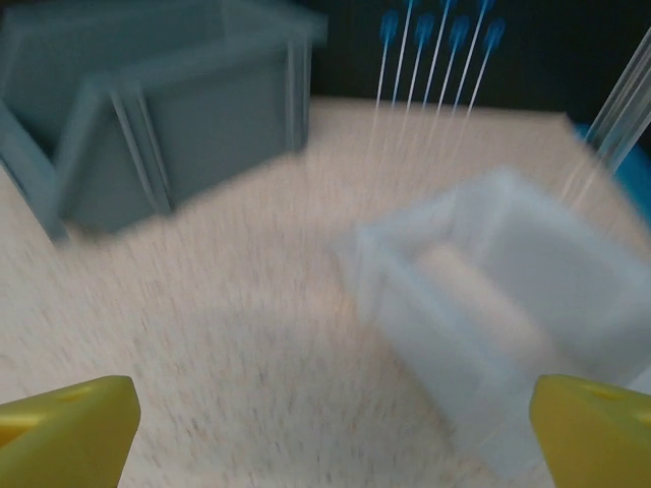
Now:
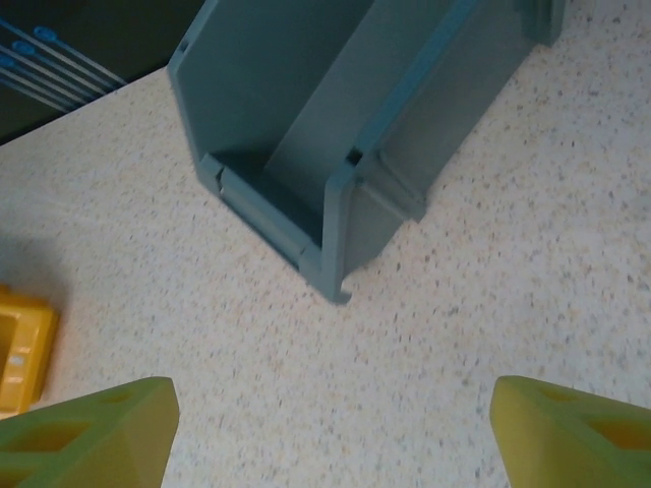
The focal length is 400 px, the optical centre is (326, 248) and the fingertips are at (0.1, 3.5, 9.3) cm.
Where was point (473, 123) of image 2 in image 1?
[231, 173]
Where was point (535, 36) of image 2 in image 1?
[285, 145]
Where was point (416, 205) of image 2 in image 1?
[165, 202]
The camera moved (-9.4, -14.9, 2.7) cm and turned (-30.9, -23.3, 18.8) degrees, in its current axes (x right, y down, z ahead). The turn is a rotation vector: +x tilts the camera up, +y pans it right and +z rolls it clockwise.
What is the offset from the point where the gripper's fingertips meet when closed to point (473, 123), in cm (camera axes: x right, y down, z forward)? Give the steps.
Same point in image 1: (231, 173)
Lens distortion: small
Without the rotation = (231, 173) rotated by (30.9, 23.3, -18.8) degrees = (327, -78)
Disparity in y = -78 - 123 = -201 px
Pixels from centre = -78 - 248 = -326 px
Depth = (focal length * move down - pixels from centre * move ahead) / disparity = (400 * (-14.9) - (-326) * 2.7) / (-201) = (-5960 - (-880.2)) / (-201) = -5079.8 / (-201) = 25.3 cm
Right of the camera = (x - centre x) * depth / focal length = (473 - 326) * 25.3 / 400 = 9.3 cm
Down from the camera = (y - centre y) * depth / focal length = (123 - 248) * 25.3 / 400 = -7.9 cm
From the fingertips = (right, down, depth) - fingertips = (9.3, -7.9, 25.3) - (0.1, 3.5, 9.3) = (9.2, -11.4, 16.0) cm
Would closing now pinch that exact spot? no
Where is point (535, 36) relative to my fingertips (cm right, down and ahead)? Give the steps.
Same point in image 1: (285, 145)
Lens distortion: small
Without the rotation = (285, 145) rotated by (30.9, 23.3, -18.8) degrees = (377, -165)
Disparity in y = -165 - 36 = -201 px
Pixels from centre = -165 - 248 = -413 px
Depth = (focal length * move down - pixels from centre * move ahead) / disparity = (400 * (-14.9) - (-413) * 2.7) / (-201) = (-5960 - (-1115.1)) / (-201) = -4844.9 / (-201) = 24.1 cm
Right of the camera: about 12.8 cm
Down from the camera: about -13.0 cm
From the fingertips = (right, down, depth) - fingertips = (12.8, -13.0, 24.1) - (0.1, 3.5, 9.3) = (12.7, -16.5, 14.8) cm
Would closing now pinch that exact spot? no
